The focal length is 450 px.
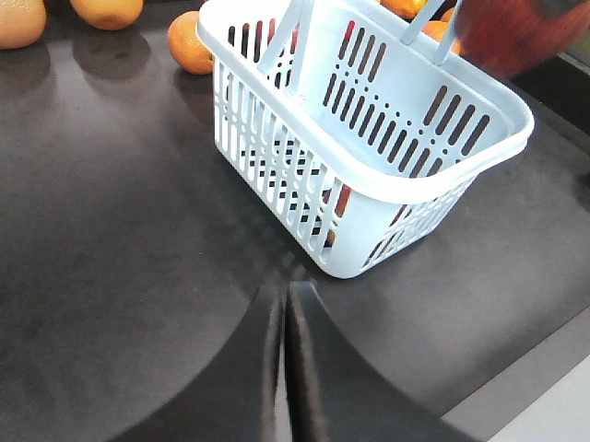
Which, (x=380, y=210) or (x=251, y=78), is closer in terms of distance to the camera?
(x=380, y=210)

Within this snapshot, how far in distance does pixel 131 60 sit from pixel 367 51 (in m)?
0.327

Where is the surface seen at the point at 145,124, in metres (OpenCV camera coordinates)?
(-0.162, -0.094, 0.548)

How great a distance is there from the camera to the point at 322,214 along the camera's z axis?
39.5cm

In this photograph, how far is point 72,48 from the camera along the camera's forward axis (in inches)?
24.80

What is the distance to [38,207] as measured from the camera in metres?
0.441

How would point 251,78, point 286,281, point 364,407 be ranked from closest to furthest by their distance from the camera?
point 364,407 → point 251,78 → point 286,281

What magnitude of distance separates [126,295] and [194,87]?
32.1 centimetres

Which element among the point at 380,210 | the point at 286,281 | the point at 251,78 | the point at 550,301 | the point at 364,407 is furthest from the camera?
the point at 550,301

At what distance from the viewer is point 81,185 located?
47.0cm

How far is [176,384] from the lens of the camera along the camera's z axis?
1.152 ft

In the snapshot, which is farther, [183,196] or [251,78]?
[183,196]

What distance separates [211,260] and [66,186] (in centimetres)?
17.0

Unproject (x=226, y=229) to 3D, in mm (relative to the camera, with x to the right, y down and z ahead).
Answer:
(-55, 27, 460)

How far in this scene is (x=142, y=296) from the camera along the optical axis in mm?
396

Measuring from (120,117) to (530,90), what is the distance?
0.642 meters

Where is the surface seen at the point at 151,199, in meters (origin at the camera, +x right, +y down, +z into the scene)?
(-0.133, -0.004, 0.472)

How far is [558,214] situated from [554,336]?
18.7 centimetres

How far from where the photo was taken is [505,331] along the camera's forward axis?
0.430 m

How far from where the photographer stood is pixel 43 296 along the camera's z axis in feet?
1.250

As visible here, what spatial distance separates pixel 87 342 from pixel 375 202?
0.816ft

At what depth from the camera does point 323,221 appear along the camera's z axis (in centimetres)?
39.7

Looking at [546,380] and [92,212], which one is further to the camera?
[92,212]
